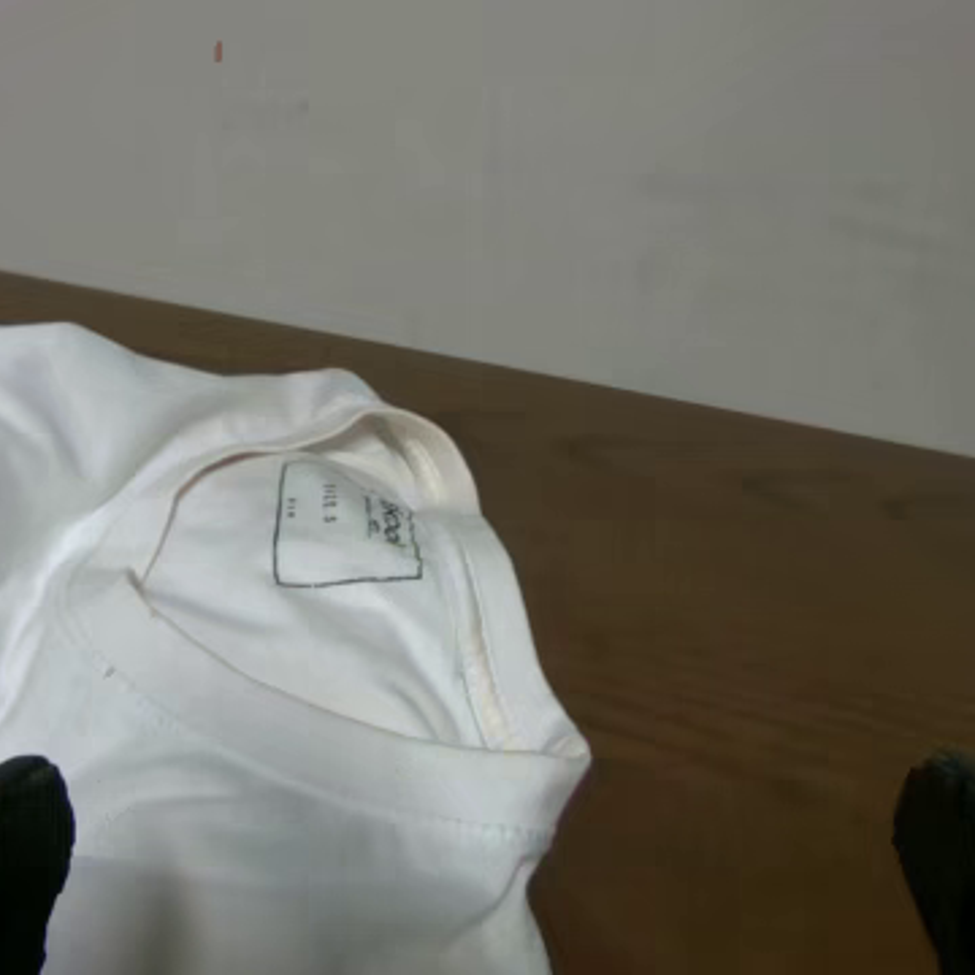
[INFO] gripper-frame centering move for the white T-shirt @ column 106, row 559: 101 mm left; 48 mm down
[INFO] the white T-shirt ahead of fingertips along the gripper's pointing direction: 131 mm
